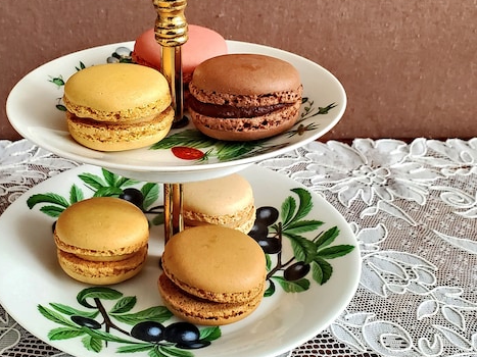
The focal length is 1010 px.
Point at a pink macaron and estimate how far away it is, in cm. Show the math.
Pixel: (189, 50)
Opposite edges: (132, 53), (227, 45)
Apparent size = √((227 − 132)² + (53 − 45)²) = 95 px
True size ≈ 4.5 cm
Depth = focal length × true size / apparent size = 1010 × 4.5 / 95 = 47.8 cm
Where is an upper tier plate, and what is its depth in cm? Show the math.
Pixel: (181, 142)
Opposite edges: (9, 120), (334, 123)
Apparent size = √((334 − 9)² + (123 − 120)²) = 325 px
True size ≈ 14.1 cm
Depth = focal length × true size / apparent size = 1010 × 14.1 / 325 = 43.8 cm
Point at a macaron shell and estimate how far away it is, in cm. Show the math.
Pixel: (245, 80)
Opposite edges: (192, 80), (299, 80)
Apparent size = 299 − 192 = 107 px
True size ≈ 4.6 cm
Depth = focal length × true size / apparent size = 1010 × 4.6 / 107 = 43.4 cm
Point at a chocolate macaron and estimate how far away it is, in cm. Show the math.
Pixel: (244, 97)
Opposite edges: (189, 100), (301, 93)
Apparent size = √((301 − 189)² + (100 − 93)²) = 112 px
True size ≈ 4.8 cm
Depth = focal length × true size / apparent size = 1010 × 4.8 / 112 = 43.3 cm
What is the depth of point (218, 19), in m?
0.61
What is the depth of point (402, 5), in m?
0.61
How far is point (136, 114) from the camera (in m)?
0.42
